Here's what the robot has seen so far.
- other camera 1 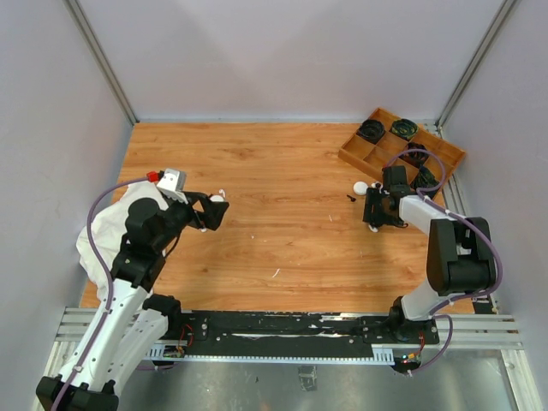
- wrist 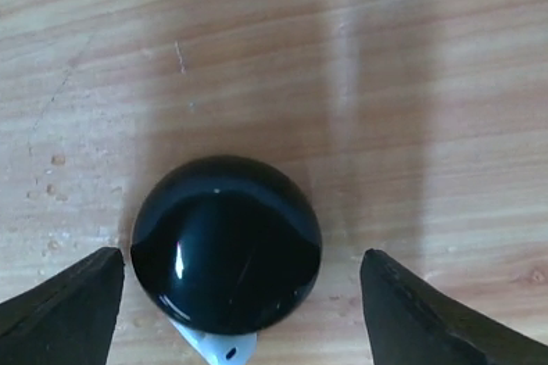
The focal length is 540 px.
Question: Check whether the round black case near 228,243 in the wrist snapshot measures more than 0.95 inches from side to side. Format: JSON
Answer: {"result": true}

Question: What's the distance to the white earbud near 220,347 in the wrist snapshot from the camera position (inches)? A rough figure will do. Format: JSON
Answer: {"result_in": 6}

